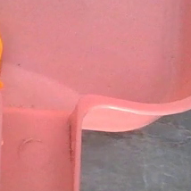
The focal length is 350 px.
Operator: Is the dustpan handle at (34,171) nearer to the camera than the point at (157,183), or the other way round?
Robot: the dustpan handle at (34,171)
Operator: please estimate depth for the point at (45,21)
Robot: 15.0 cm
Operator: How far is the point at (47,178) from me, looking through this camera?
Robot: 9.6 cm
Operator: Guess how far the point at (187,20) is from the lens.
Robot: 16.6 cm
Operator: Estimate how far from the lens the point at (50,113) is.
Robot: 10.4 cm
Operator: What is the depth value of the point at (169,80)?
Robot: 15.9 cm
